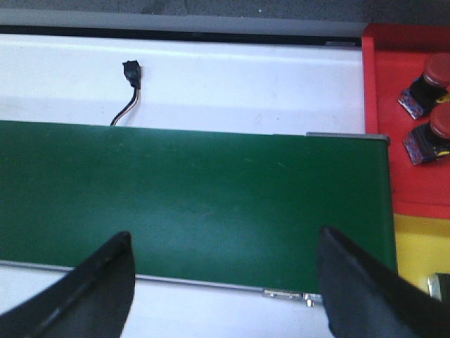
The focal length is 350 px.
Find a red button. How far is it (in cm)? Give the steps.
Location: (436, 70)
Opposite edges: (436, 53), (436, 82)
Span in the image = 82 − 53 = 29 px
Real span ≈ 3.1 cm
Depth = focal length × real span / span in the image = 350 × 3.1 / 29 = 37.4 cm
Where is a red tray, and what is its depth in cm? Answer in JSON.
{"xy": [396, 49], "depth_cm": 44.9}
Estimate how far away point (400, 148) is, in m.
0.40
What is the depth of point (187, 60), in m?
0.48
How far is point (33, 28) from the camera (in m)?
0.54
